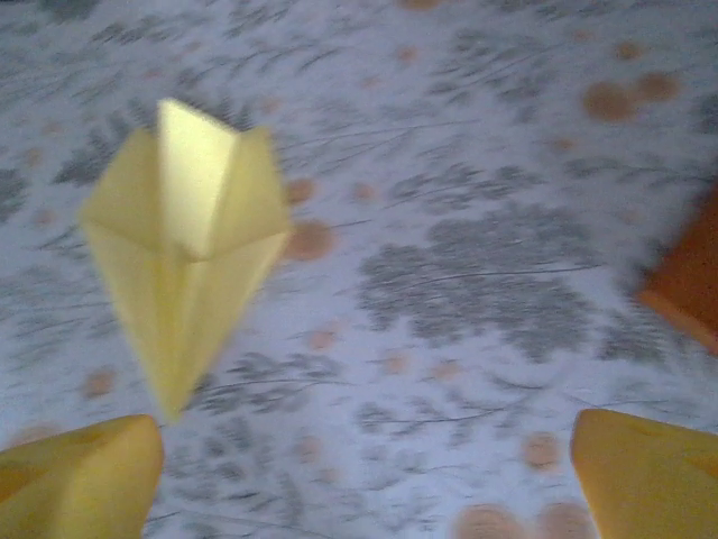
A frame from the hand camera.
the spot at x=256, y=34 camera depth (mm)	365
the spot at x=568, y=268 camera depth (mm)	276
the spot at x=10, y=156 camera depth (mm)	333
